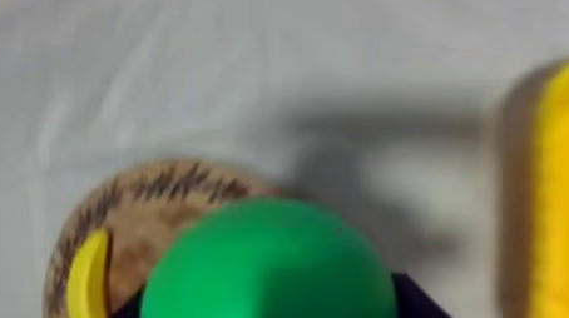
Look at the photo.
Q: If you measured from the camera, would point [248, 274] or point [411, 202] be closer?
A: Point [248, 274]
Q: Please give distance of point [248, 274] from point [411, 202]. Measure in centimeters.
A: Around 28 centimetres
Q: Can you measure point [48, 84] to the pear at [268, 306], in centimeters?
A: Around 45 centimetres
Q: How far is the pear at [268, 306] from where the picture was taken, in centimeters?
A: Around 9 centimetres
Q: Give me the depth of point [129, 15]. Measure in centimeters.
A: Around 44 centimetres
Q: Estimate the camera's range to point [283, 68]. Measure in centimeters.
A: Around 39 centimetres
